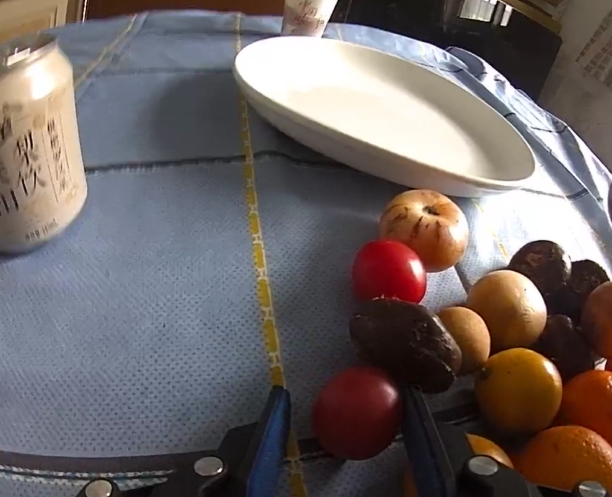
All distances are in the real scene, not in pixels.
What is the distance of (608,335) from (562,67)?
1.751 metres

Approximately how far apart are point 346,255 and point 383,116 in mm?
177

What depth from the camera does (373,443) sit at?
0.320 ft

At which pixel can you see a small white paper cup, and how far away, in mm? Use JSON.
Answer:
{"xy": [310, 7], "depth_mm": 400}

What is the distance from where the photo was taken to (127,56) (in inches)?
13.03

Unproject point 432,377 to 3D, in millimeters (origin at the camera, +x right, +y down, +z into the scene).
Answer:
(42, 43, 113)

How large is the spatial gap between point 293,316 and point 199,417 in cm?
5.7

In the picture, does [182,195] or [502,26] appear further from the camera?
[502,26]

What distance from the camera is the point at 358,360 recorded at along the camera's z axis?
0.142m

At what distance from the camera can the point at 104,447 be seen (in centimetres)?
9.8

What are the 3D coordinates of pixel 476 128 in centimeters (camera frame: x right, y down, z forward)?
(16.4, -12.4, 32.7)

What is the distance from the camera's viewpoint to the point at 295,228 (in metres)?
0.186

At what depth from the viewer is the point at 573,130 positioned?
1.285 meters

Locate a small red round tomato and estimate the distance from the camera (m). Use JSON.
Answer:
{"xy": [357, 412], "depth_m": 0.099}

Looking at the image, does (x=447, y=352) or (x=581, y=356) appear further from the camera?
(x=581, y=356)

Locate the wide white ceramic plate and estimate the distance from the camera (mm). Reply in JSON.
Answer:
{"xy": [386, 107], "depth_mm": 319}

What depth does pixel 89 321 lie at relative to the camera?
0.129m

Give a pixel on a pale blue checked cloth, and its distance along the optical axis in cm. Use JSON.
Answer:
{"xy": [107, 330], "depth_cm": 12.8}

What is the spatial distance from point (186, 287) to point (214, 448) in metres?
0.068

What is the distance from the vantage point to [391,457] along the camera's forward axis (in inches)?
4.51
